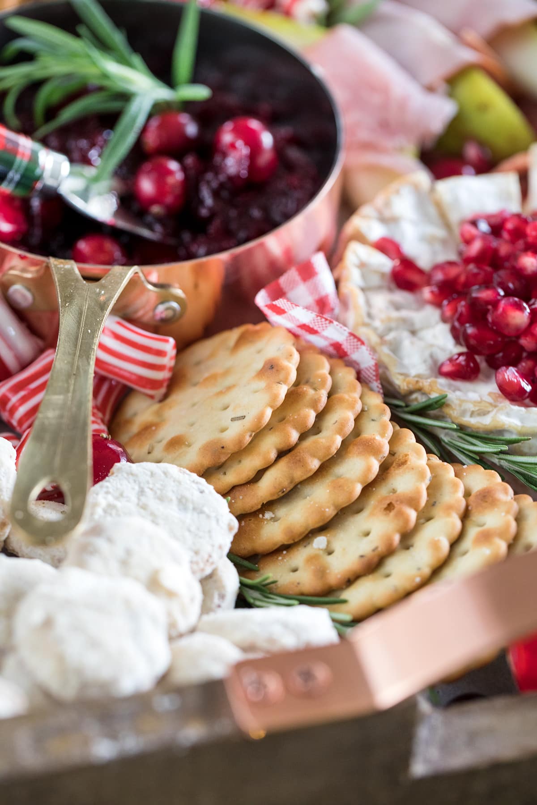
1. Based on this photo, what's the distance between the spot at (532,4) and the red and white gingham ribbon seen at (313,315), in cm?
22.5 centimeters
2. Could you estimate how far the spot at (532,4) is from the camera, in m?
0.467 meters
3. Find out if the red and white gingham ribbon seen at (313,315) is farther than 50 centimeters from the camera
no
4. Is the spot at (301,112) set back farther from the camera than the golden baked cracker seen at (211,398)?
yes
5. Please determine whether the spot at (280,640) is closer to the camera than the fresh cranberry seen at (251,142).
yes
